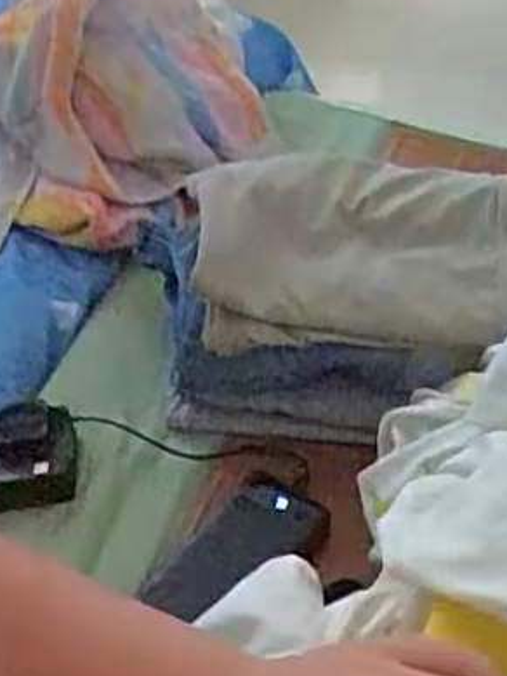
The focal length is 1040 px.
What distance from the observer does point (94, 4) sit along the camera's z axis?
1.001m

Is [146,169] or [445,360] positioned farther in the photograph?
[146,169]

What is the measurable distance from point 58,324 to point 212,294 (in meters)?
0.211

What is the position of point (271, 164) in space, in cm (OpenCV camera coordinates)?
(1.5, -14.0, 84.7)

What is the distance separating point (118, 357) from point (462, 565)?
1.734 ft

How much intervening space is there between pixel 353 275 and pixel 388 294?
0.030m

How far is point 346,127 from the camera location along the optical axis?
1.145m

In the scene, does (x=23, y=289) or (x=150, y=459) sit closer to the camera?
(x=150, y=459)

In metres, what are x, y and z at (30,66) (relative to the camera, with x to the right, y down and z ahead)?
(-0.209, -0.255, 1.021)

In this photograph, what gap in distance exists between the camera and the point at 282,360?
0.772m

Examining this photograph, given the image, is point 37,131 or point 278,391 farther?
point 37,131

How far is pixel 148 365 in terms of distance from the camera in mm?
885

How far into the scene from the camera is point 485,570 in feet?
1.365

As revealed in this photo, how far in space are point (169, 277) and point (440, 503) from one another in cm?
48.2

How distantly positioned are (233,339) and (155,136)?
0.974 ft

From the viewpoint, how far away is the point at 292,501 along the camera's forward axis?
2.529 feet

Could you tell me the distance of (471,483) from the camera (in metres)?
0.467

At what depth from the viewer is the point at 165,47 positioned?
0.985 meters

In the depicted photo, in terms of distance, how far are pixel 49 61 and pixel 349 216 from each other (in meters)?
0.370

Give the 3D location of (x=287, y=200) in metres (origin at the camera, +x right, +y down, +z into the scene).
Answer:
(0.027, -0.108, 0.829)

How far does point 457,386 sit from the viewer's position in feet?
2.411
